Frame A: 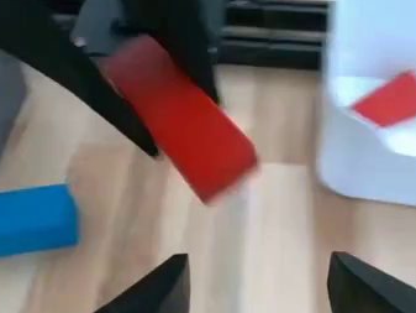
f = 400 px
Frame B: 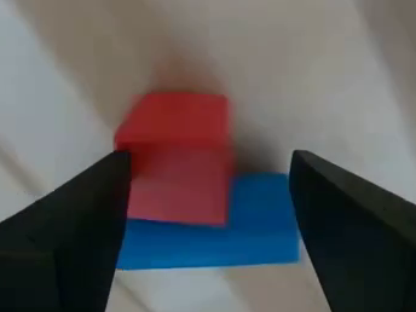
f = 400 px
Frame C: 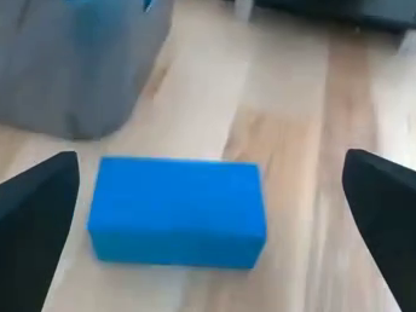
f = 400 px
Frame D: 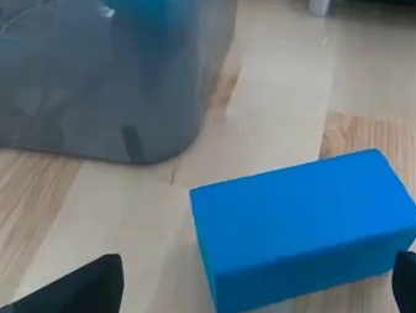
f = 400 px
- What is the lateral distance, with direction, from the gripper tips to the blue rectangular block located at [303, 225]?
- right: 0.4 inches
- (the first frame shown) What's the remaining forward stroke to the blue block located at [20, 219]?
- 4.8 inches
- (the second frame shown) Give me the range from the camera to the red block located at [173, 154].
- 4.1 inches
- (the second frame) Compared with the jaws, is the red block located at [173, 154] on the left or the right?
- left
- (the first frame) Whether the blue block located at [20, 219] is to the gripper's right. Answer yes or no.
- no
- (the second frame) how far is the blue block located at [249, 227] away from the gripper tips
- 0.9 inches
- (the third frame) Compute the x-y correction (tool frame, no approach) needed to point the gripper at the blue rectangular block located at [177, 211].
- left: 0.4 inches, down: 1.1 inches
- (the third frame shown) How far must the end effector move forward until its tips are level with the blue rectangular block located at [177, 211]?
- 0.7 inches
